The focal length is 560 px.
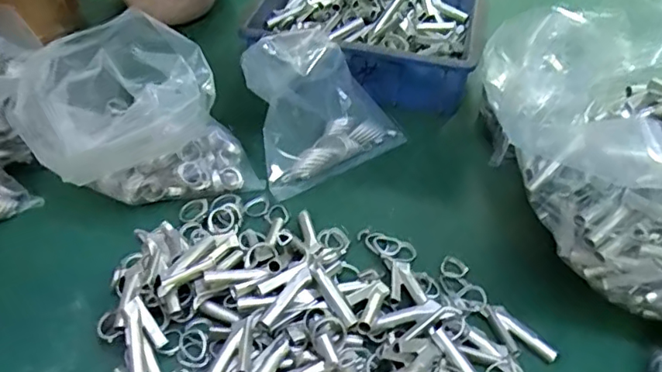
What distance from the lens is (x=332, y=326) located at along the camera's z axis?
38.2 centimetres

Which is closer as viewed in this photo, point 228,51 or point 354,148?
point 354,148

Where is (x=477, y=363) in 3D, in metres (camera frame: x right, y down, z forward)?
(0.100, 0.121, 0.382)

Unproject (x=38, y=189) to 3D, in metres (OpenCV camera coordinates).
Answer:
(-0.270, 0.003, 0.517)

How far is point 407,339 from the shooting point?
1.249ft

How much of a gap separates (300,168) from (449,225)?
143 mm

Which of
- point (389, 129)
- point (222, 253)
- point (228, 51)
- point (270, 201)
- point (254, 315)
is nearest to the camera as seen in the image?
point (254, 315)

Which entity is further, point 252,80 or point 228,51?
point 228,51

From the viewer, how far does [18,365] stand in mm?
390

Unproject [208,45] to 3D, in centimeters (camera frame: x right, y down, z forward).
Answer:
(-13.0, -14.8, 59.1)

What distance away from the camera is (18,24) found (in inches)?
21.48

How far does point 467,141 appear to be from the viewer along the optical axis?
55.0 cm

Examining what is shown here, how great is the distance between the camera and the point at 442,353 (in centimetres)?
38.0

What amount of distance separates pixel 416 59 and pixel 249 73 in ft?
0.579

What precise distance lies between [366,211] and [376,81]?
0.475 ft

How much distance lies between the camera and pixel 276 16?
60.1cm

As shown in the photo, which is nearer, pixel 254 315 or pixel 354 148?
pixel 254 315

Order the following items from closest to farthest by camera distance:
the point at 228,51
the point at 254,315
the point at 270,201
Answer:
1. the point at 254,315
2. the point at 270,201
3. the point at 228,51

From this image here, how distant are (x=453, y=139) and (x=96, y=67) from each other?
33.7cm

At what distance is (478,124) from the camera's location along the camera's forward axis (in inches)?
22.26

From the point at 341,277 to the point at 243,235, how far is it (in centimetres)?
8.9

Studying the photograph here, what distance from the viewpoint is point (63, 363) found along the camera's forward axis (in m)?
0.388

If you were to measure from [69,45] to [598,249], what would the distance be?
42.6 centimetres
